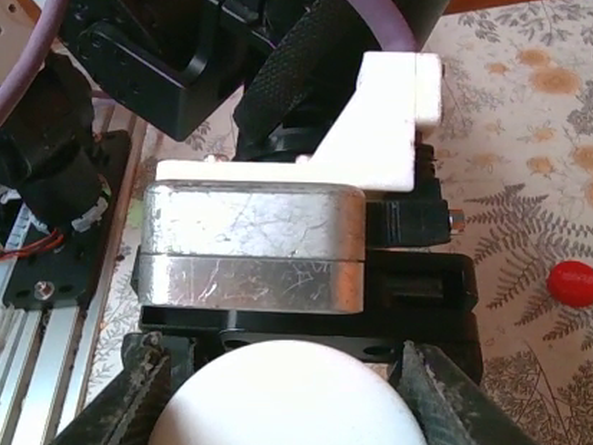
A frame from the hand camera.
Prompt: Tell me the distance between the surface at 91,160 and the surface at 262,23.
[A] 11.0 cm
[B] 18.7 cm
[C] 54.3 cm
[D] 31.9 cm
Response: D

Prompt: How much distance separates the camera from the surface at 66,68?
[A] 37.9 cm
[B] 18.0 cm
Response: A

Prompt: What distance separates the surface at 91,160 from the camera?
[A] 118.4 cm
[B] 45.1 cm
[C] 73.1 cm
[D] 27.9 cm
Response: B

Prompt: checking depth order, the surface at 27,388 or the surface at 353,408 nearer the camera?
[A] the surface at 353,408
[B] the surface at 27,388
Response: A

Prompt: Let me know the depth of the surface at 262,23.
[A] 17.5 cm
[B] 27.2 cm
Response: A

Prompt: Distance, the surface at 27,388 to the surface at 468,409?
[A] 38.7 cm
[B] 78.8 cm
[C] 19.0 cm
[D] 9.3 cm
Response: A

